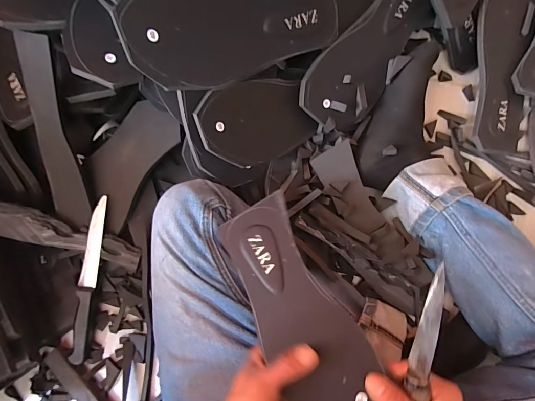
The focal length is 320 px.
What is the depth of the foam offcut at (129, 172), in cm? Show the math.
Edge pixels: (178, 123), (107, 229)
True size ≈ 18.4 cm
Size in the image = √((178 - 107)² + (229 - 123)²) = 128 px
Distance from the camera = focal length · true size / size in the image = 320 · 18.4 / 128 = 46.0 cm
